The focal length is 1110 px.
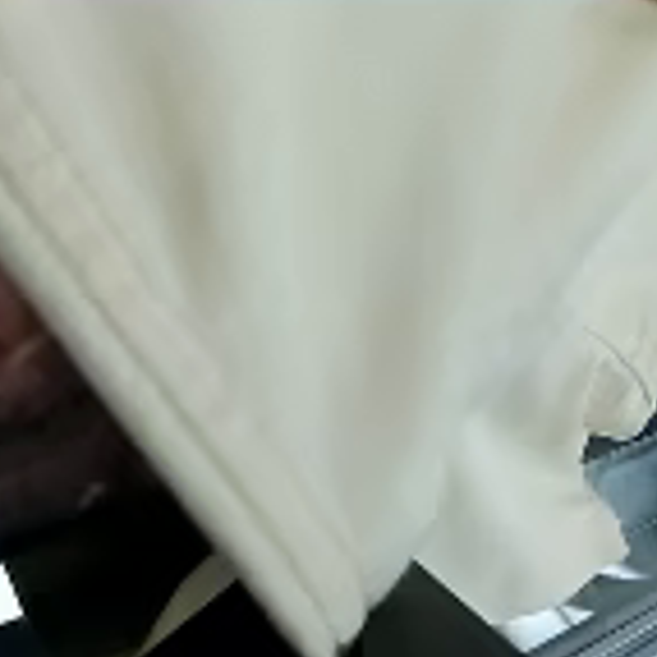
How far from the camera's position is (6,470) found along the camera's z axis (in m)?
0.210

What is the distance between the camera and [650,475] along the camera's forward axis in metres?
0.393

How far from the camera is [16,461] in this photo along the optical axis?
8.30 inches

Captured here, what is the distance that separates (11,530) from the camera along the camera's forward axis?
0.215 meters

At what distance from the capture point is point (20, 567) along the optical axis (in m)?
0.219

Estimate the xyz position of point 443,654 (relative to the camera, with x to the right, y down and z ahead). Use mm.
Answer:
(14, 39, 129)

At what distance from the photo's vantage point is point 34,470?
0.214 m

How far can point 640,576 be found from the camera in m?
0.419

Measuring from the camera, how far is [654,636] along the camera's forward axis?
42.7 cm

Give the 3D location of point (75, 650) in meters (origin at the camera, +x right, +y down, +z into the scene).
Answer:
(-0.055, 0.070, 0.235)

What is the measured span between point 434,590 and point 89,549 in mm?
106

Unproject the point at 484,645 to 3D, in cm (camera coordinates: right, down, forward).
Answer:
(1.9, 3.8, 13.1)

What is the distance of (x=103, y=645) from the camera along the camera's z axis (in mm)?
240

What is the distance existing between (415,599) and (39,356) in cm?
9.7

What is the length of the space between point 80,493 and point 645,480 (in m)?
0.237
